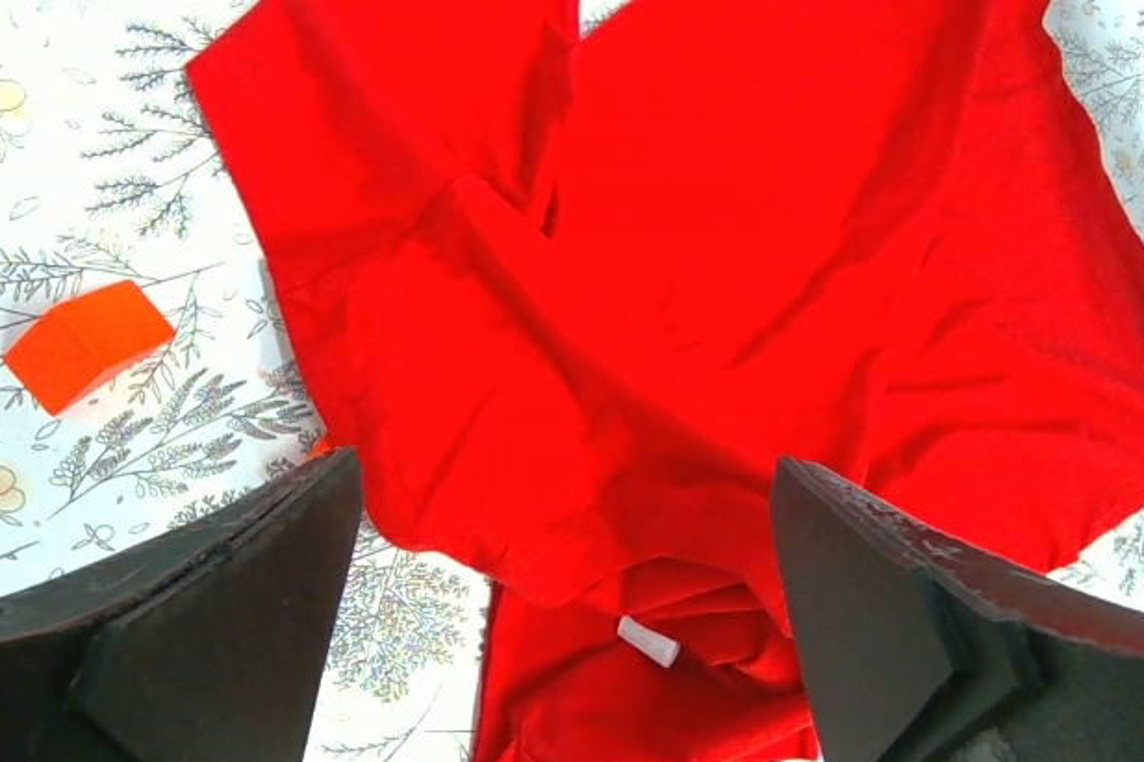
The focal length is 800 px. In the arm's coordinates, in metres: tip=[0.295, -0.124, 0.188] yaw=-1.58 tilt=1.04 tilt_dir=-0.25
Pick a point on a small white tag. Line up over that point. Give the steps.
Small white tag: pixel (649, 638)
Going straight down, the gripper lands at: (408, 477)
Offset right in the image ≈ 0.101 m
Offset up in the image ≈ -0.064 m
Image right, in the arm's axes = (cos(yaw), sin(yaw)) = (cos(-1.58), sin(-1.58)) = (-0.009, -1.000)
Image up, in the arm's axes = (-sin(yaw), cos(yaw)) = (1.000, -0.009)
Move = offset right * image right + offset up * image up = 0.101 * (-0.009, -1.000) + (-0.064) * (1.000, -0.009) = (-0.065, -0.100) m
Target = tip + move = (0.295, -0.124) + (-0.065, -0.100) = (0.230, -0.224) m
Length of the move = sqrt((-0.065)^2 + (-0.100)^2) = 0.119 m
Lined up before the move (within 0.02 m)? 0.119 >= 0.02, so no
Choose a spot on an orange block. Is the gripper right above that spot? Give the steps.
Orange block: pixel (88, 343)
Going straight down, the gripper lands at: (408, 477)
Offset right in the image ≈ -0.105 m
Offset up in the image ≈ 0.043 m
Image right, in the arm's axes = (cos(yaw), sin(yaw)) = (cos(-1.58), sin(-1.58)) = (-0.009, -1.000)
Image up, in the arm's axes = (-sin(yaw), cos(yaw)) = (1.000, -0.009)
Move = offset right * image right + offset up * image up = -0.105 * (-0.009, -1.000) + 0.043 * (1.000, -0.009) = (0.044, 0.105) m
Target = tip + move = (0.295, -0.124) + (0.044, 0.105) = (0.339, -0.019) m
Length of the move = sqrt(0.044^2 + 0.105^2) = 0.114 m
Lined up (within 0.02 m)? 0.114 >= 0.02, so no
